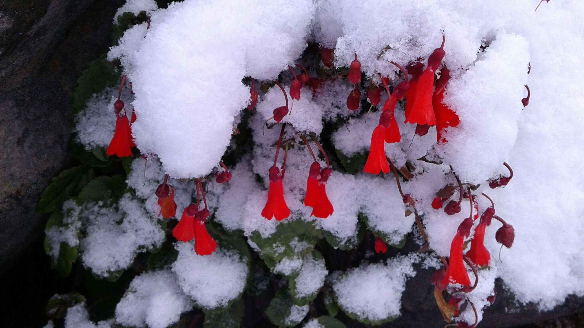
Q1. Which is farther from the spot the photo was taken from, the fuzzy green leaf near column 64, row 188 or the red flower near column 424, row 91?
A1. The fuzzy green leaf.

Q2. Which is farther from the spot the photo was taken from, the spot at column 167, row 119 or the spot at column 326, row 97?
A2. The spot at column 326, row 97.

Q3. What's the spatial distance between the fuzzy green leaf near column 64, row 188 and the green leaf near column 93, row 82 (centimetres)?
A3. About 7.1 cm.

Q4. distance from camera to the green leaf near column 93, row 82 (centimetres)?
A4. About 26.4 cm.

